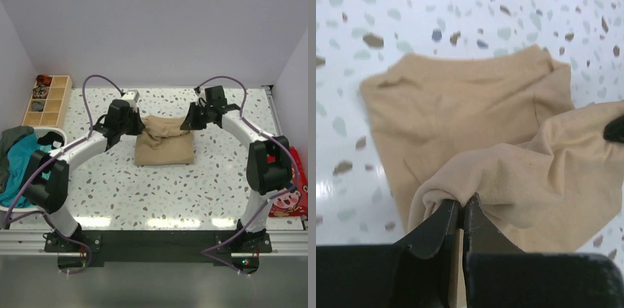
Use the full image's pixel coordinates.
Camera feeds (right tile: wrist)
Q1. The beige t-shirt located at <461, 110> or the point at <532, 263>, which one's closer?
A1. The point at <532, 263>.

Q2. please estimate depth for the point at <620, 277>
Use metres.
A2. About 0.031 metres.

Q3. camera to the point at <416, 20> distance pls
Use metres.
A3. About 0.288 metres.

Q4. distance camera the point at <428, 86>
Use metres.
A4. About 0.278 metres.

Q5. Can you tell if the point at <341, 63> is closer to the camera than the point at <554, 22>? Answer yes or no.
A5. Yes.

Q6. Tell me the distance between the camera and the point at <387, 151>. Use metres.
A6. About 0.258 metres.

